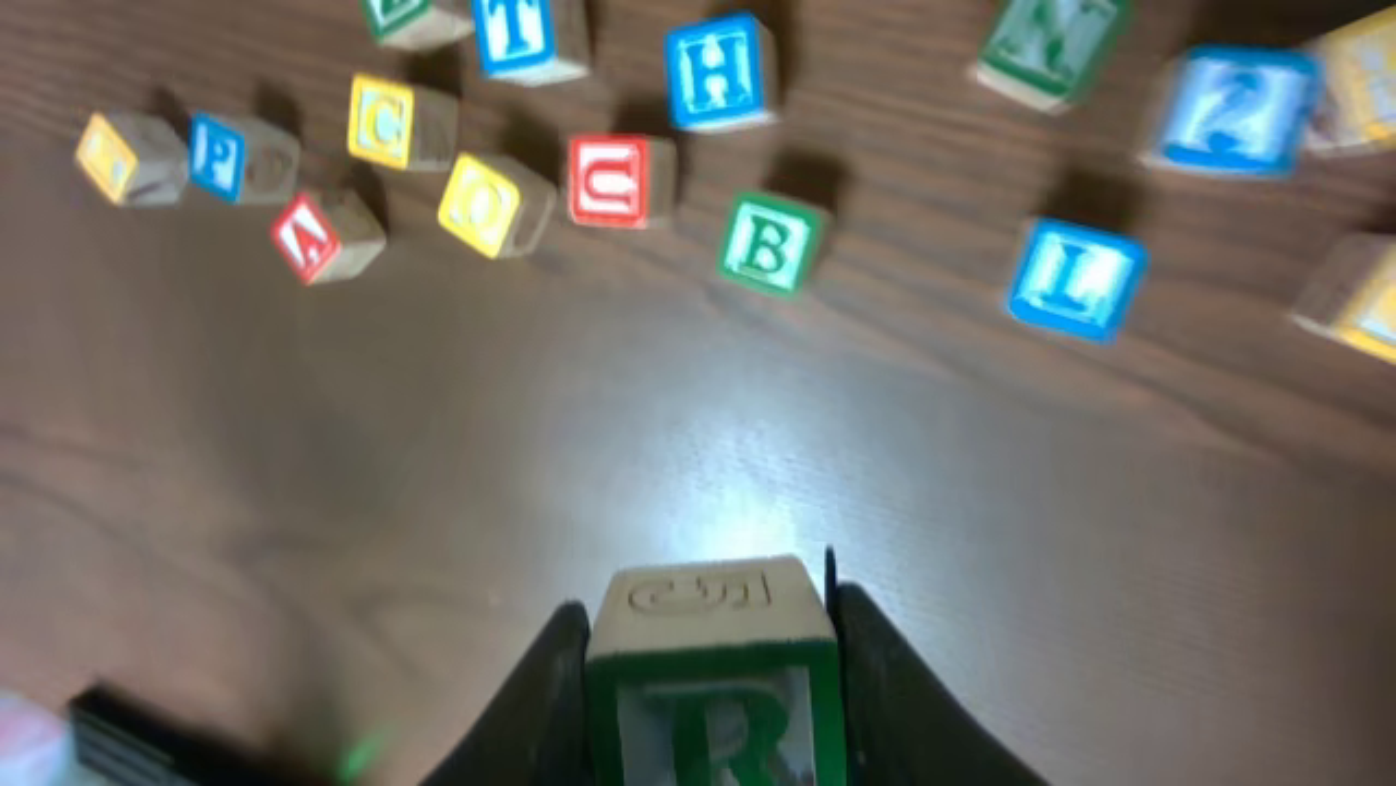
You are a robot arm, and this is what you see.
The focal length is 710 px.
Using the wrist camera's axes, express the position of the yellow block at [476, 210] relative to the blue block at [1082, 263] as left/right, up/down and forward/back distances. Use centimetres.
20.2 cm left / 3.2 cm up / 6.3 cm forward.
is the blue block at [1082, 263] less than 7 cm across
Yes.
